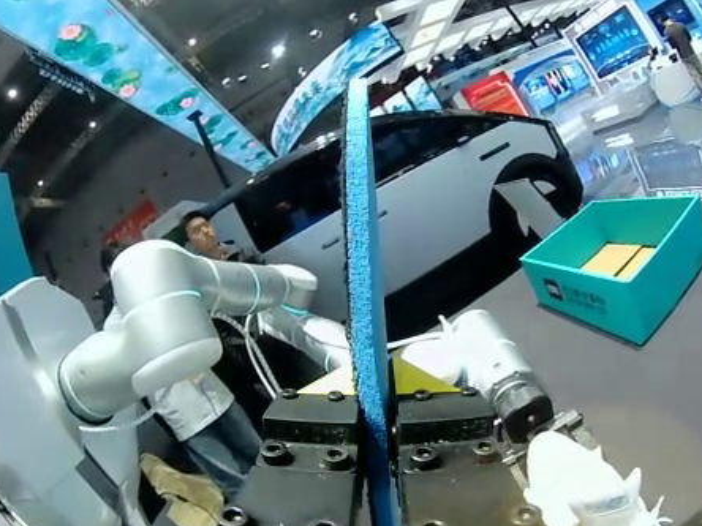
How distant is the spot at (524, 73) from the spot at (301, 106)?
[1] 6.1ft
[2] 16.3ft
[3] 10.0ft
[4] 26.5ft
[2] 16.3ft
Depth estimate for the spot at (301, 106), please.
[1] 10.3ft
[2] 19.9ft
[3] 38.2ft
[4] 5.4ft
[2] 19.9ft
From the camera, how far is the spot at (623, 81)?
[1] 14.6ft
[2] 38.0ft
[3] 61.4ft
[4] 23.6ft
[1] 14.6ft
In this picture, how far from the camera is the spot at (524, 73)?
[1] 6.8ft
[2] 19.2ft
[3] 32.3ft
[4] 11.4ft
[2] 19.2ft
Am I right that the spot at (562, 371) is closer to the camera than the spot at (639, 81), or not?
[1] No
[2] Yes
[2] Yes
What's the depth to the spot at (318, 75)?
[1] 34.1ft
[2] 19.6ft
[2] 19.6ft
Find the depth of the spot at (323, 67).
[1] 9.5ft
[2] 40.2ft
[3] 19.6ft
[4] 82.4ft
[3] 19.6ft
